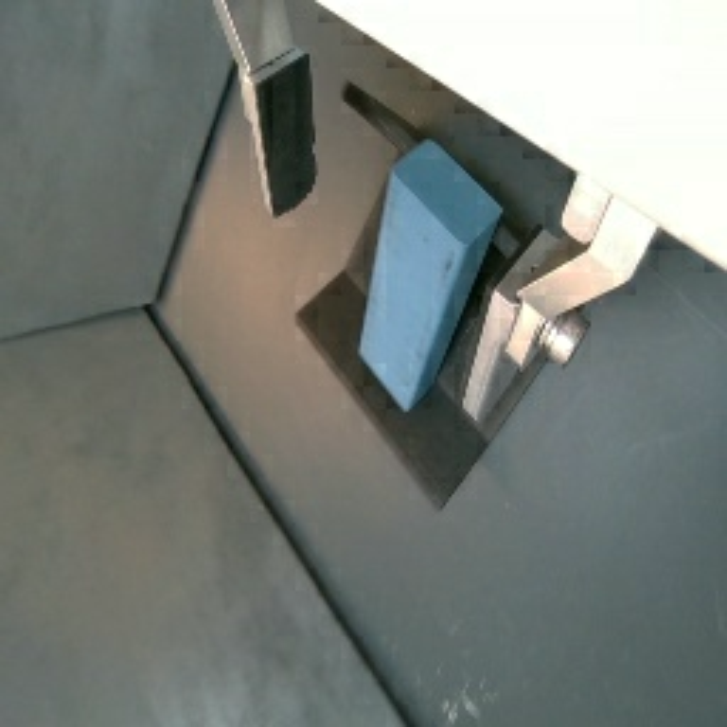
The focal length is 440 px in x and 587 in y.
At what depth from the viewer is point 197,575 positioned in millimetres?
319

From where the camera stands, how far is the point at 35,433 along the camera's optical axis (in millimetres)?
355

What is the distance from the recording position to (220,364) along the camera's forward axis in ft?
1.184

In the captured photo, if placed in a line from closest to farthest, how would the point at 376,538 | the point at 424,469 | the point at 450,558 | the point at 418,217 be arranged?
the point at 418,217
the point at 424,469
the point at 450,558
the point at 376,538

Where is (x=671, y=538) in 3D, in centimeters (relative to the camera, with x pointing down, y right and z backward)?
(6.3, 15.2, -21.1)

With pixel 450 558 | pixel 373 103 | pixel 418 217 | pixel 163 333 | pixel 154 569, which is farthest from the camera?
pixel 163 333

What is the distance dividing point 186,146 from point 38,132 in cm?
10.4

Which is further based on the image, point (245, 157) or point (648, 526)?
point (245, 157)

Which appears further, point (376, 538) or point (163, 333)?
point (163, 333)

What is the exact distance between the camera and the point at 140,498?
0.338m

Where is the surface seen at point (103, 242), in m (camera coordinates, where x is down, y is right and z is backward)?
(-0.074, -0.207, -0.361)

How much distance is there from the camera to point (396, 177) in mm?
175

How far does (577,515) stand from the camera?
23.2 cm

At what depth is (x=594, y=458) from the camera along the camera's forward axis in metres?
0.225

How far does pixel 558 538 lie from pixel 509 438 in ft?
0.153

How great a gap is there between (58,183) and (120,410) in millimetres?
140

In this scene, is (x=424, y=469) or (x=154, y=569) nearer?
(x=424, y=469)

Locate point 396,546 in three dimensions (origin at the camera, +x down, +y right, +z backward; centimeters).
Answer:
(9.0, 2.7, -29.1)

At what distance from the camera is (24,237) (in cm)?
35.2

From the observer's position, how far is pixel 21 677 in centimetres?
29.7

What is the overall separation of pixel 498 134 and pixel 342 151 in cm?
9.8

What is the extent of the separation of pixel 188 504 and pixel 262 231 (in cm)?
16.4

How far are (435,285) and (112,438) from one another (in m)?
0.294
